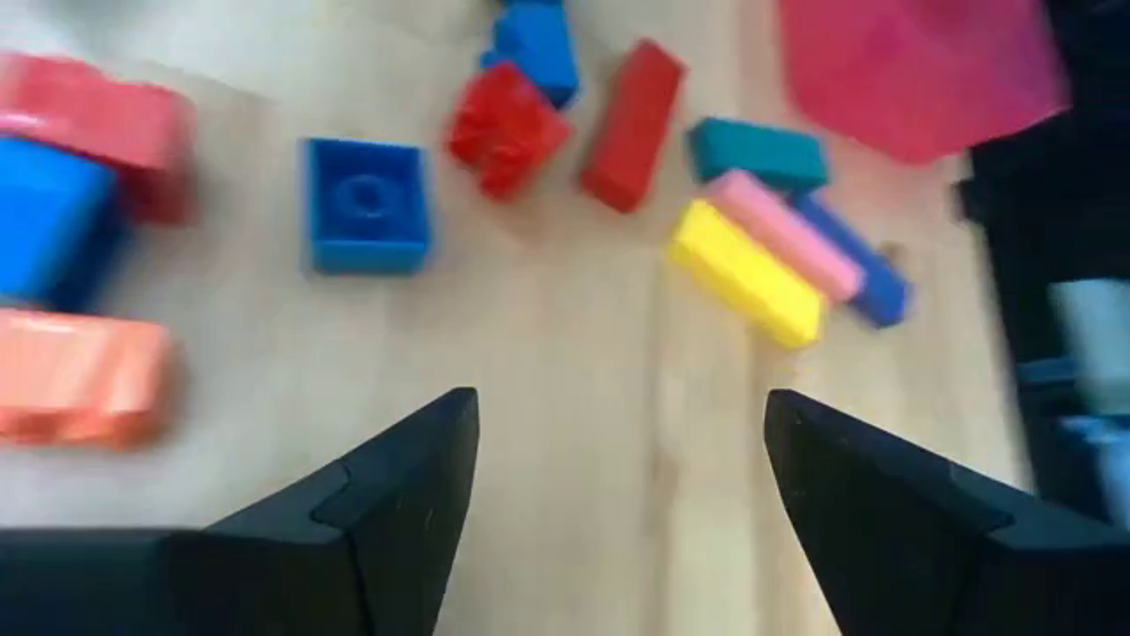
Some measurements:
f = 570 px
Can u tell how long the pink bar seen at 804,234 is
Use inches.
around 3.1 in

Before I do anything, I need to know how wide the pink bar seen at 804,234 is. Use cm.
around 2.0 cm

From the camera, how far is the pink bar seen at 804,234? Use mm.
around 234 mm

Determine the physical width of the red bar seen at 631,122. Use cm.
around 2.7 cm

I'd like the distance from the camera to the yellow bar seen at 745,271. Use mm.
around 227 mm

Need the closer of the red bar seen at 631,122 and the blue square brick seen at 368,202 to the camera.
the blue square brick

